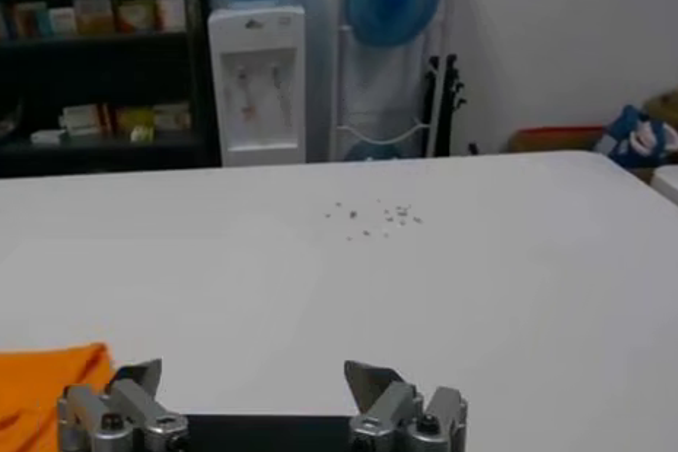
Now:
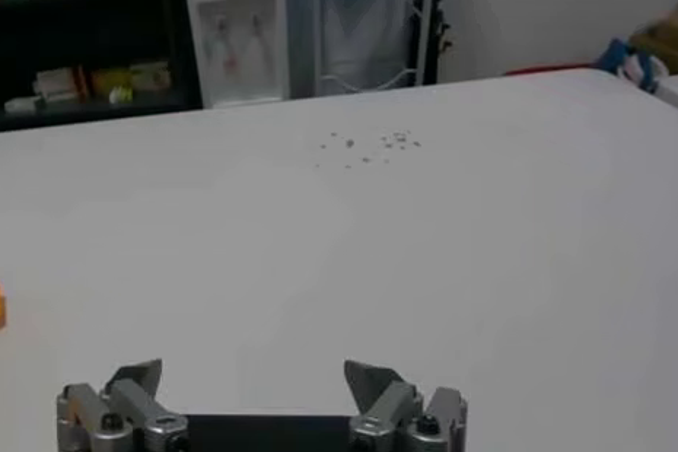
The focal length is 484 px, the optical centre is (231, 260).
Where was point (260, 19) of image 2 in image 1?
[279, 71]
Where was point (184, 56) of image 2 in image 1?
[205, 99]
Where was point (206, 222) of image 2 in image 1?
[211, 287]
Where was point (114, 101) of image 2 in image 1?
[135, 139]
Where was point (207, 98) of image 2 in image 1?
[225, 141]
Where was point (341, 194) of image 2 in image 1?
[342, 268]
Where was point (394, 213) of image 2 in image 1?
[390, 291]
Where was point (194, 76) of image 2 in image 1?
[213, 121]
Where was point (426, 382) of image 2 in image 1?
out of view
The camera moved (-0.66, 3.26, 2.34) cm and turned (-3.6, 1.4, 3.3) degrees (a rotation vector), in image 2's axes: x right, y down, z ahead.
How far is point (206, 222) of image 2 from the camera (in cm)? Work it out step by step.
Same point in image 1: (211, 287)
Lens distortion: small
With the camera's turn undone = (211, 287) rotated by (3.6, -1.4, -3.3) degrees = (200, 258)
Shift in y = 258 − 222 = 36 px
Pixels from centre = 258 − 260 = -2 px
Depth = (focal length × move down − pixels from centre × move ahead) ÷ shift = (484 × 3.26 − (-2) × 2.34) ÷ 36 = (1577.84 − (-4.68)) ÷ 36 = 1582.52 ÷ 36 = 44.0 cm
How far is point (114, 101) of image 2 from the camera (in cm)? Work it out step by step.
Same point in image 1: (135, 139)
Lens distortion: small
With the camera's turn undone = (135, 139) rotated by (3.6, -1.4, -3.3) degrees = (113, 112)
Shift in y = 112 − 101 = 11 px
Pixels from centre = 112 − 260 = -148 px
Depth = (focal length × move down − pixels from centre × move ahead) ÷ shift = (484 × 3.26 − (-148) × 2.34) ÷ 11 = (1577.84 − (-346.32)) ÷ 11 = 1924.16 ÷ 11 = 174.9 cm
